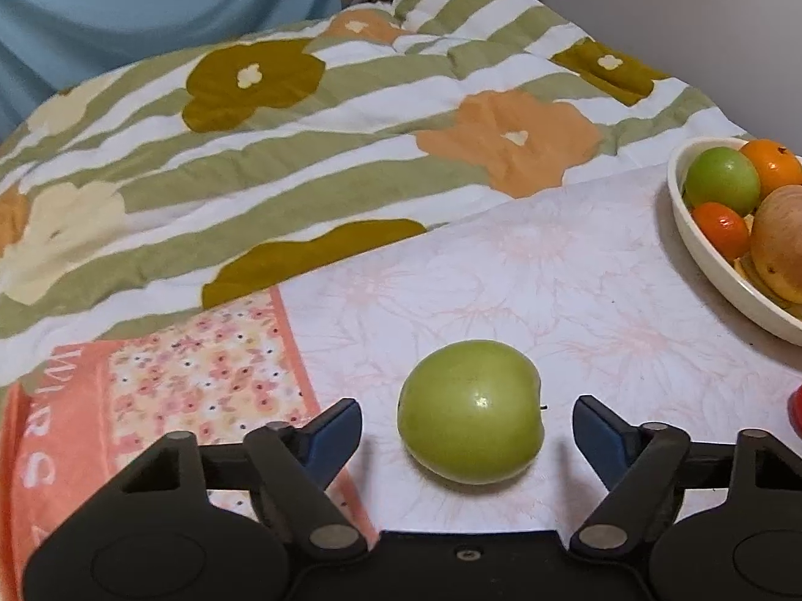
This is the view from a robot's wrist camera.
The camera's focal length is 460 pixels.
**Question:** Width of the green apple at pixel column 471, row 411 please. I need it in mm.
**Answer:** 52mm

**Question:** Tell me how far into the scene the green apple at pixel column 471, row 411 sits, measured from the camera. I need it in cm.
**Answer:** 15.0cm

